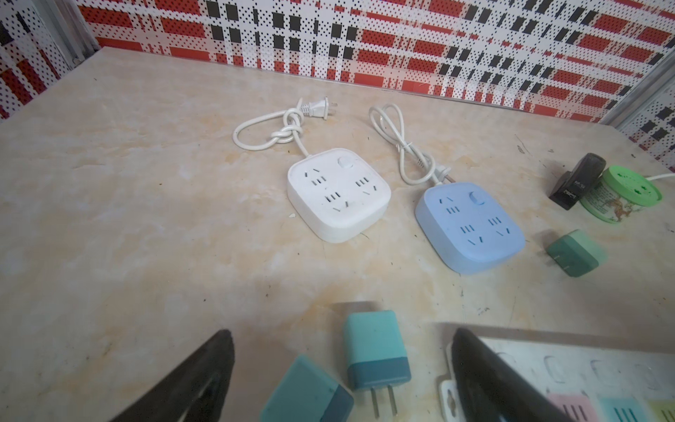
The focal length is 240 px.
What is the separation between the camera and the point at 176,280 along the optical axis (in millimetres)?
199

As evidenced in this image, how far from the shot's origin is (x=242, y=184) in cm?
27.3

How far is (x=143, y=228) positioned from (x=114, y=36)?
42.9 centimetres

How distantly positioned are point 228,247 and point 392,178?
21.8cm

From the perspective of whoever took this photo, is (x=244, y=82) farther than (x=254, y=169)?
Yes

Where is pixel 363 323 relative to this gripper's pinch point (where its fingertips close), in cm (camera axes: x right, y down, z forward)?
(1.6, 3.1, 8.6)

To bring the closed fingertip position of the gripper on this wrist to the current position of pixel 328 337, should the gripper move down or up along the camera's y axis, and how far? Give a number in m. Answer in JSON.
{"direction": "down", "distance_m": 0.047}

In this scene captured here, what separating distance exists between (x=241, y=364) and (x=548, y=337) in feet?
0.91

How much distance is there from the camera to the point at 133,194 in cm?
24.1

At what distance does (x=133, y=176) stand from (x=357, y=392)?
0.963 ft

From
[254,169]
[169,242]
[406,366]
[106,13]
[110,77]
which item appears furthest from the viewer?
[106,13]

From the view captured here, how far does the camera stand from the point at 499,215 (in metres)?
0.28

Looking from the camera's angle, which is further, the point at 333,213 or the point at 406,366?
the point at 333,213

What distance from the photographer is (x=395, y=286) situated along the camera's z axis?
231 millimetres

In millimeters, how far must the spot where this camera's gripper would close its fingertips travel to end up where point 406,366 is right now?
103

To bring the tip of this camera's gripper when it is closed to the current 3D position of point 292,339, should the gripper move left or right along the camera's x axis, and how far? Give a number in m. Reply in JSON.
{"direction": "left", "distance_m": 0.039}

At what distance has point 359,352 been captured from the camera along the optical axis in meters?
0.17

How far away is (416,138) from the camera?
0.40 m

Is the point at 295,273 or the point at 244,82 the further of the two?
the point at 244,82

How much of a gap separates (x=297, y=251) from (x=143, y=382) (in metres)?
0.14

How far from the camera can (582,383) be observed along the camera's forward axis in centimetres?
17.8

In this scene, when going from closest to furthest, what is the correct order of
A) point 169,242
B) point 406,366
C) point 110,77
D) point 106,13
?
point 406,366 → point 169,242 → point 110,77 → point 106,13

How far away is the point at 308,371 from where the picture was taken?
0.509 ft

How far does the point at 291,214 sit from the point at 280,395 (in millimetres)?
154

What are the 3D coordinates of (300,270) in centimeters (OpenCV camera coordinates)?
(-4.0, 5.5, 22.4)

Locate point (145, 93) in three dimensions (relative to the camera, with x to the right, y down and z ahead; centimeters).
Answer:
(-28.4, -15.6, 34.2)

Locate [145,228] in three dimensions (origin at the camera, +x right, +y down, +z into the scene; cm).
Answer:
(-18.4, 1.8, 22.1)
